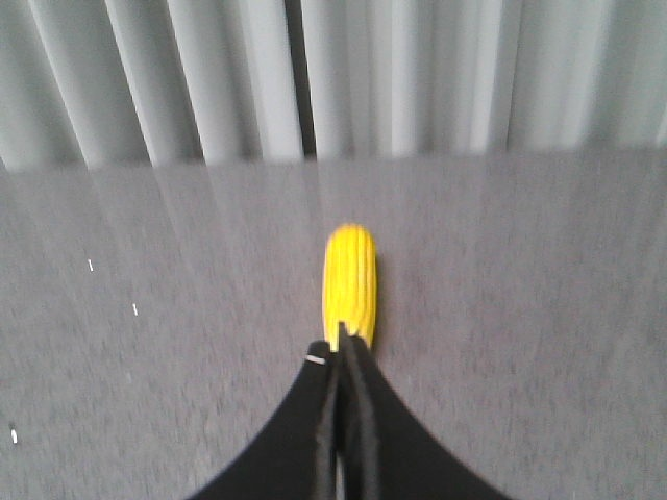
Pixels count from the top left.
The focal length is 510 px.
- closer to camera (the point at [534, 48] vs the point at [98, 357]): The point at [98, 357]
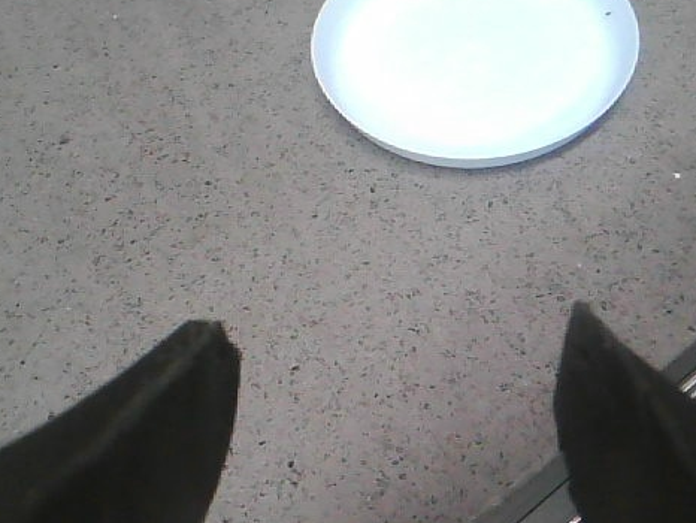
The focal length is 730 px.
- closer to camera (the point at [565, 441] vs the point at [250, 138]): The point at [565, 441]
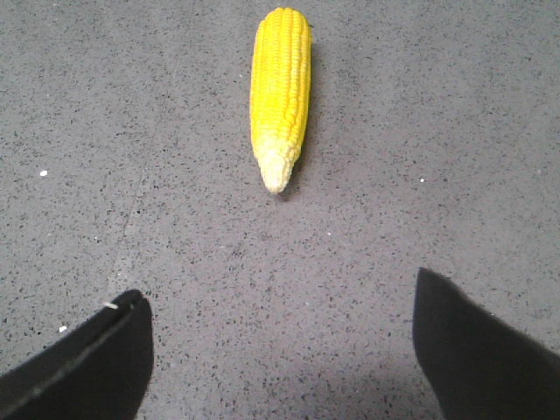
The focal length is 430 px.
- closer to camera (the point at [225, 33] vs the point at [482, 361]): The point at [482, 361]
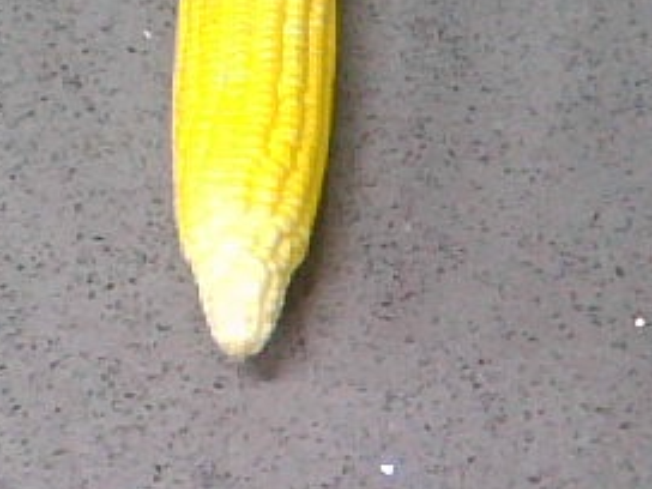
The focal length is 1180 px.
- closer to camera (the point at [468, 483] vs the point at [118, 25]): The point at [468, 483]
